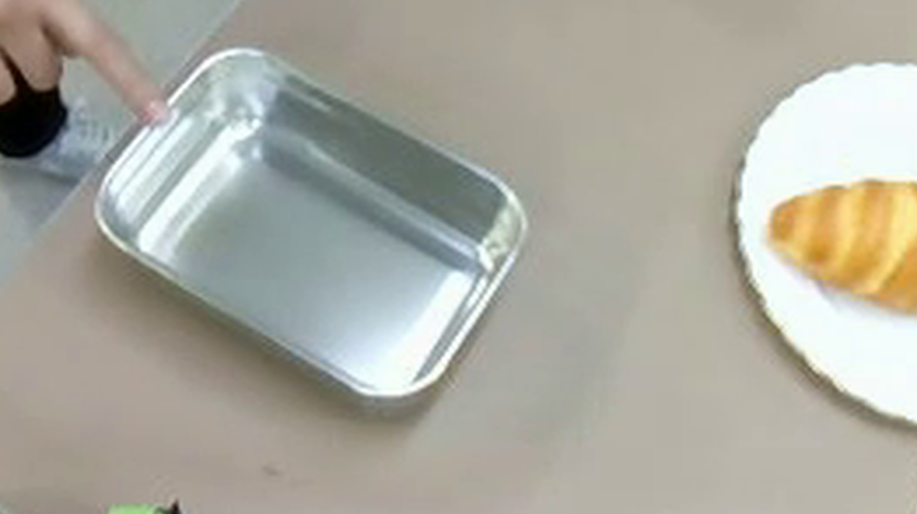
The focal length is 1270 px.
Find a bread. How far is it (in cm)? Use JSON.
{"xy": [883, 239], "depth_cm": 62.5}
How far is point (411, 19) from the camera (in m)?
0.716
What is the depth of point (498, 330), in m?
0.626
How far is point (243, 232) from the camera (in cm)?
63.4
